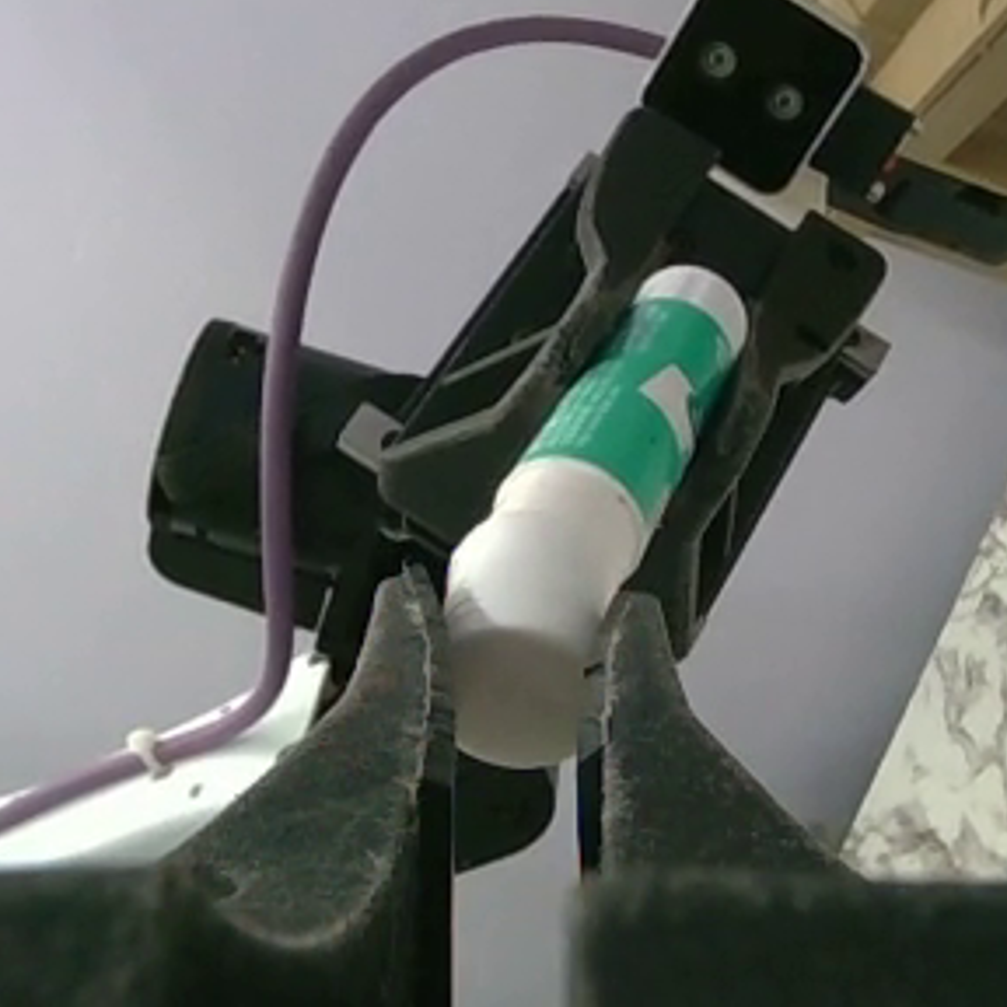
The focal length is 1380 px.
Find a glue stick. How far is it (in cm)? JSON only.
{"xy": [540, 571], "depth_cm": 14.3}
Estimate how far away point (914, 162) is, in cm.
53.6
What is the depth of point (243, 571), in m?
0.36
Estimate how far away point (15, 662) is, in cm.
78.2
